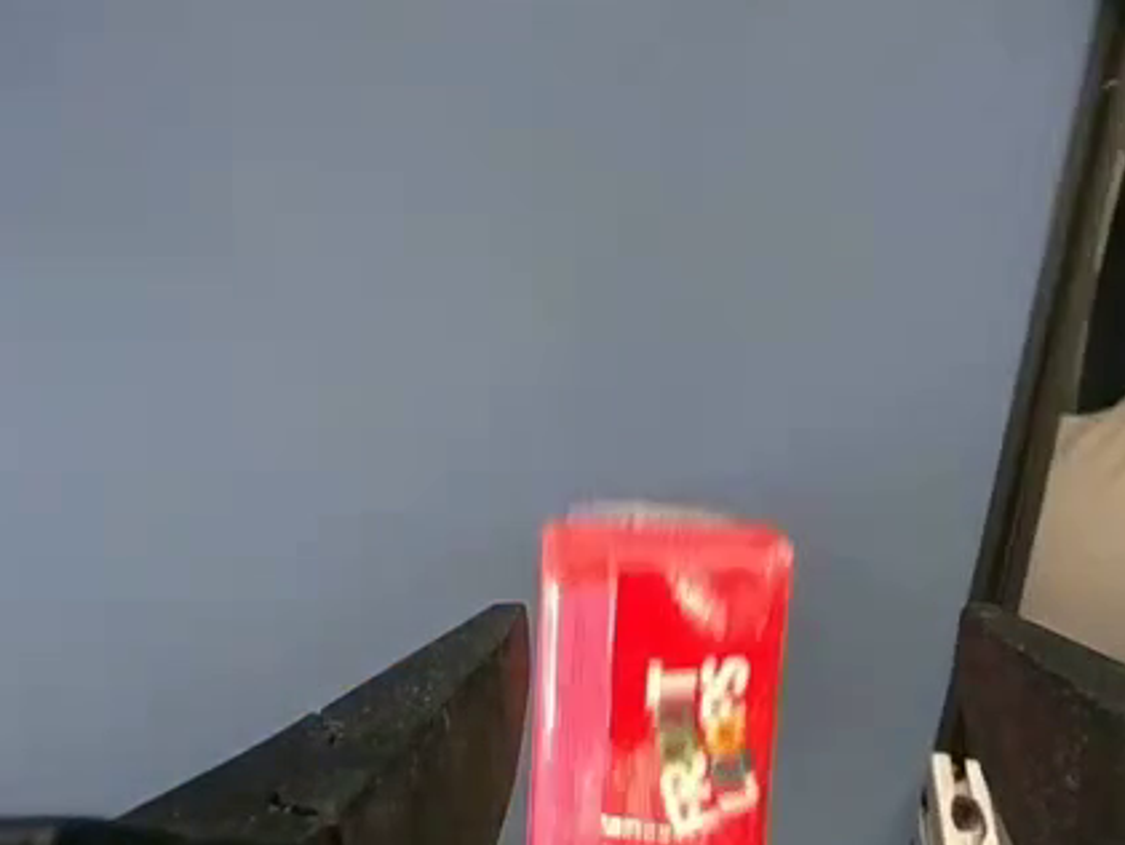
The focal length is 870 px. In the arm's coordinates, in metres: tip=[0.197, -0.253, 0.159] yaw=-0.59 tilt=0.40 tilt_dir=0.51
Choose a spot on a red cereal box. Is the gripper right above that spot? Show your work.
Red cereal box: at (664, 584)
Where the gripper would land: (673, 596)
Error right in the image ≈ -0.002 m
Error up in the image ≈ 0.002 m
Image right, in the arm's axes = (cos(yaw), sin(yaw)) = (cos(-0.59), sin(-0.59)) = (0.831, -0.556)
Image up, in the arm's axes = (-sin(yaw), cos(yaw)) = (0.556, 0.831)
Move = error right × image right + error up × image up = -0.002 × (0.831, -0.556) + 0.002 × (0.556, 0.831) = (-0.001, 0.003) m
Goal = tip + move = (0.197, -0.253) + (-0.001, 0.003) = (0.196, -0.250) m
Distance to move = √((-0.001)² + 0.003²) = 0.003 m
Lined up (within 0.02 m)? 0.003 < 0.02, so yes
